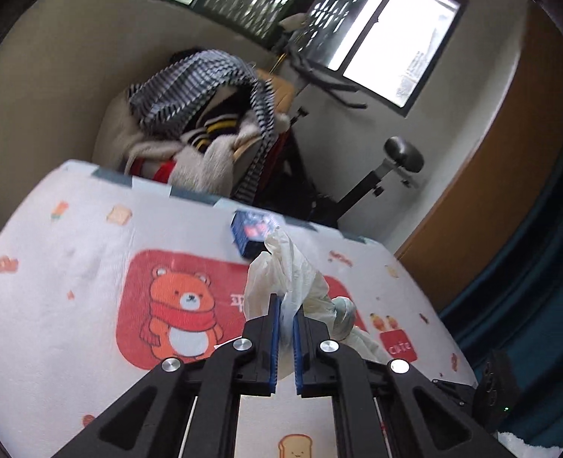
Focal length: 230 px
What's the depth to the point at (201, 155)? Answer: 24.0 inches
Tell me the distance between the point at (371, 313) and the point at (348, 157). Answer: 40.0 inches
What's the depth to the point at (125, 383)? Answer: 5.8 inches
